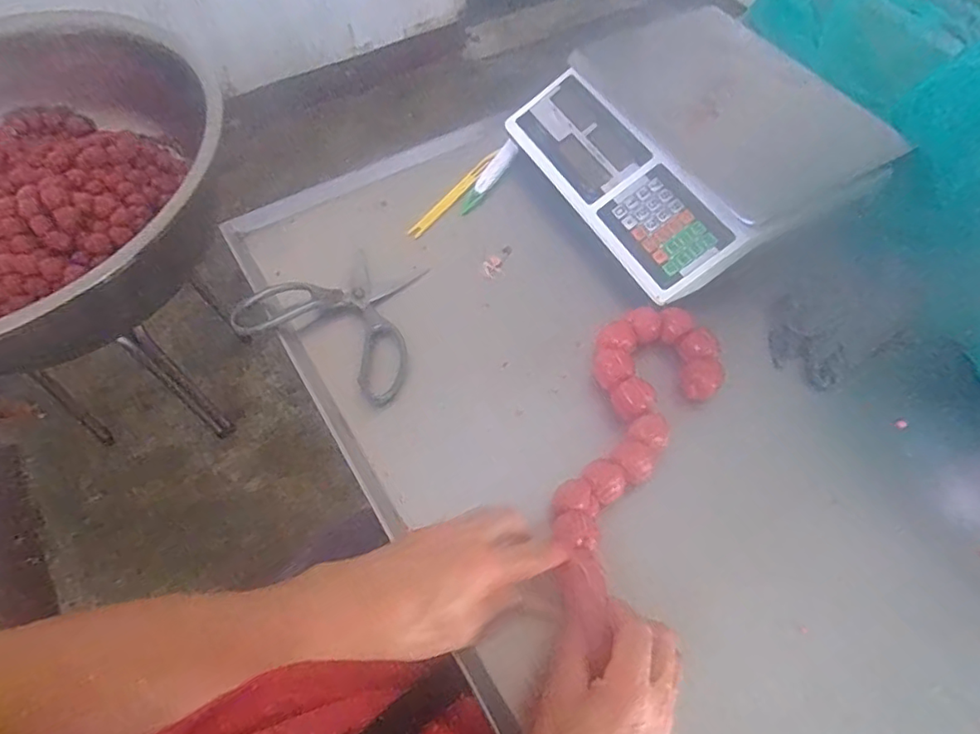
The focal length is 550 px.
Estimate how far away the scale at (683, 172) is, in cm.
64.8
